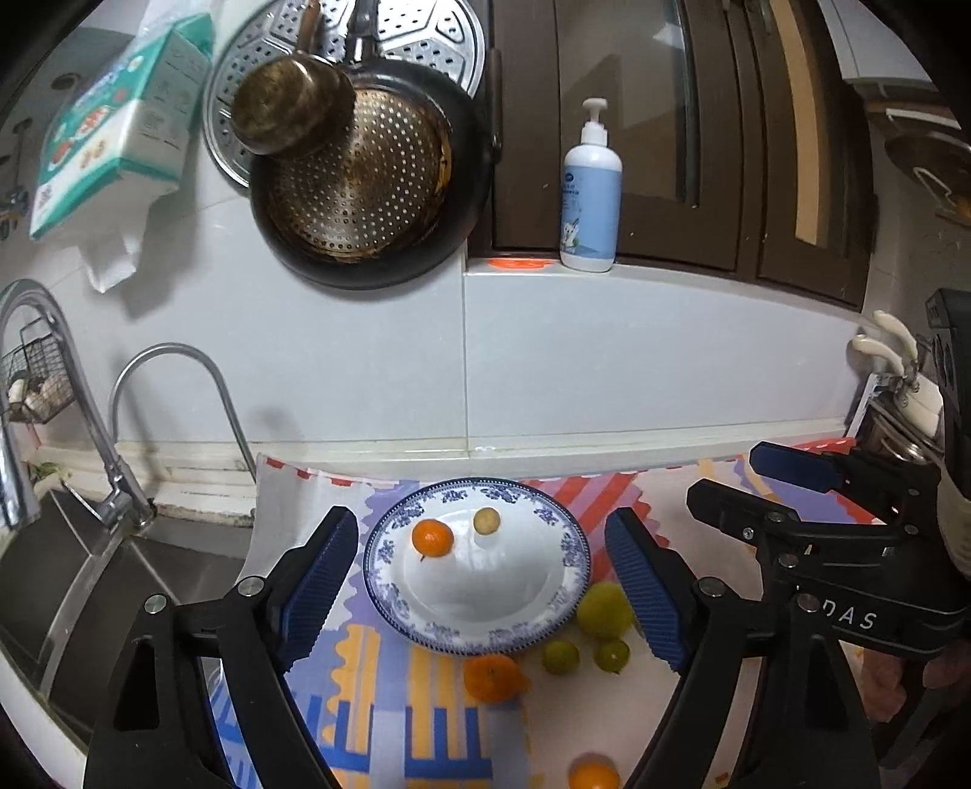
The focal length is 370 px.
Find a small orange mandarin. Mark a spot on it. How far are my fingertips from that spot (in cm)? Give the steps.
Where the fingertips would meet: at (480, 509), depth: about 13.1 cm
Small orange mandarin: at (433, 538), depth: about 33.2 cm
Forward = object depth - fingertip depth = 33.2 - 13.1 = 20.1 cm
Right of the fingertips: about -4.4 cm
Down from the fingertips: about 8.2 cm
Total distance = sqrt(forward^2 + right^2 + down^2) = sqrt(20.1^2 + (-4.4)^2 + 8.2^2) = 22.1 cm
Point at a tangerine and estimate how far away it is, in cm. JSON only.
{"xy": [493, 678], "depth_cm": 21.2}
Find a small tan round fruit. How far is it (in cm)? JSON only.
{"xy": [487, 519], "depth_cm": 36.7}
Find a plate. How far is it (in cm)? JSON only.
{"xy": [507, 587], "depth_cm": 31.5}
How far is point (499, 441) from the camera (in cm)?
43.1
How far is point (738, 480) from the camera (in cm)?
42.5
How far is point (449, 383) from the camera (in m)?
0.390
